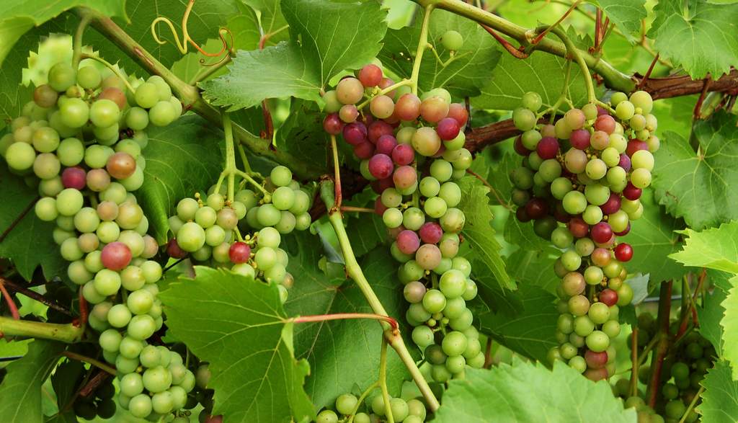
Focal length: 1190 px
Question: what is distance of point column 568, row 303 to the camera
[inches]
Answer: Close to 31.8 in.

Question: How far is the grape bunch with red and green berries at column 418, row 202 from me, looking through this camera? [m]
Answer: About 0.756 m from the camera.

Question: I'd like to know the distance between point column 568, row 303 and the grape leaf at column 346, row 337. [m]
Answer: About 0.155 m.

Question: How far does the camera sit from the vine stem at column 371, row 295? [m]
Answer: About 0.740 m from the camera.

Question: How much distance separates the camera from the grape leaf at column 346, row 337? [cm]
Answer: 77.9 cm, roughly.

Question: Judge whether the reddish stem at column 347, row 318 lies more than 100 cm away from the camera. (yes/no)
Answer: no

